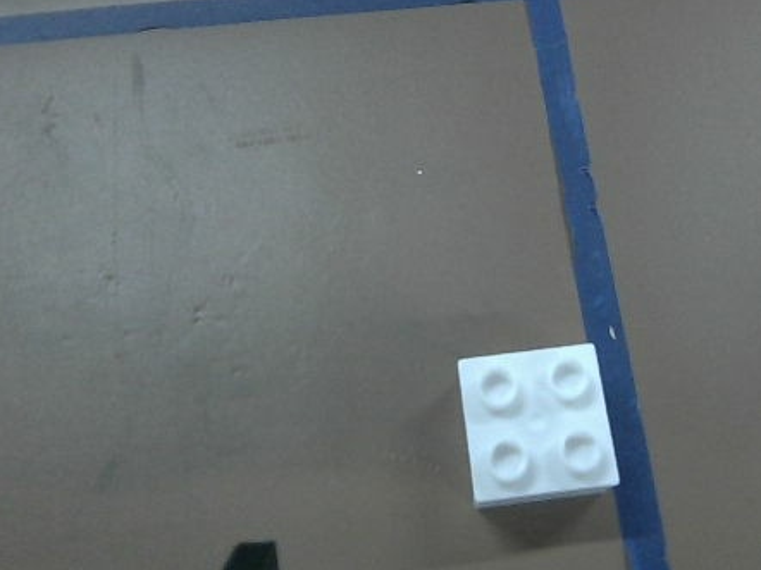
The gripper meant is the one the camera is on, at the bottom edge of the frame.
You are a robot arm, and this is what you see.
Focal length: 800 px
<question>What's the planar correction from the current tool axis to the block?</question>
<answer>0.5 centimetres right, 2.6 centimetres up</answer>
<question>Camera-to-block range?</question>
<answer>17.9 centimetres</answer>
